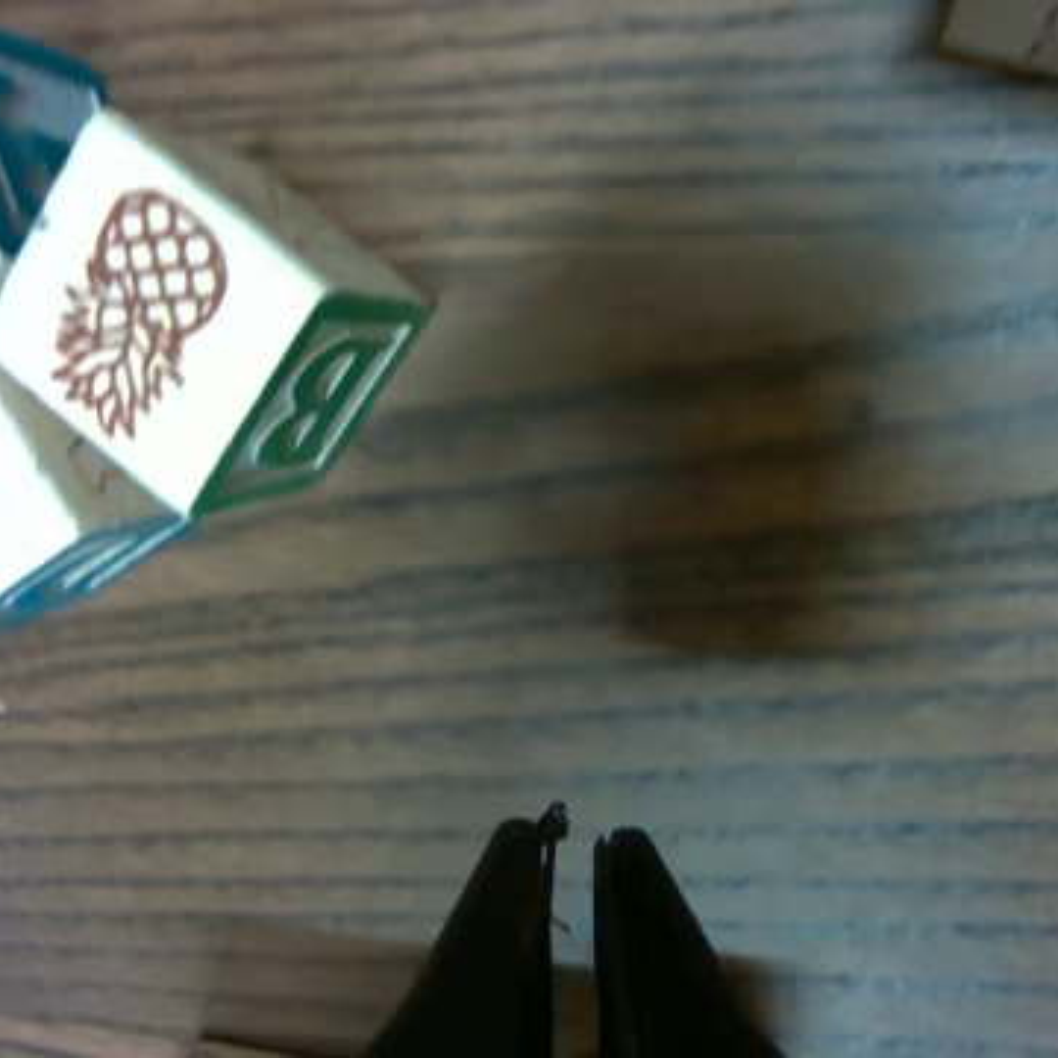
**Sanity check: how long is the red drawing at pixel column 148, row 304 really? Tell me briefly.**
Approximately 23 millimetres.

